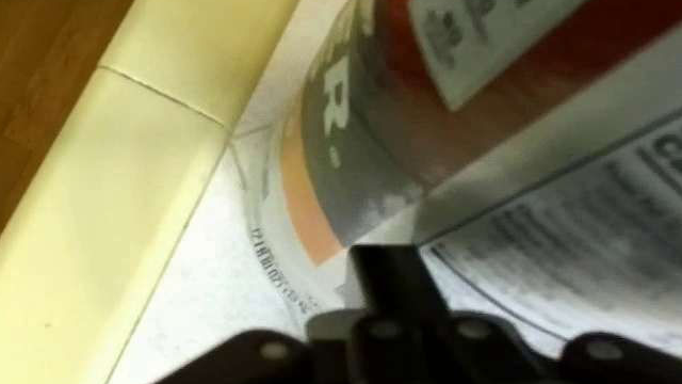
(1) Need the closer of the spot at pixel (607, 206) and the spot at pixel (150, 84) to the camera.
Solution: spot at pixel (607, 206)
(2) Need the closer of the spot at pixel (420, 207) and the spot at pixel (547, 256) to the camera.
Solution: spot at pixel (547, 256)
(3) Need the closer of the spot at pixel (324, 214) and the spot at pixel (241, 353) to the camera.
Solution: spot at pixel (241, 353)
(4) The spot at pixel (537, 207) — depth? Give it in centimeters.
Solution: 13.2
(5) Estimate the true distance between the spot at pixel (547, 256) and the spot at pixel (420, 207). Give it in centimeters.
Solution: 3.0
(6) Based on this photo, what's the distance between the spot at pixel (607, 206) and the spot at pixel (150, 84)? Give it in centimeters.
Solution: 19.3
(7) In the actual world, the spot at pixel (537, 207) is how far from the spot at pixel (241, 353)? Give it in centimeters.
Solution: 5.3
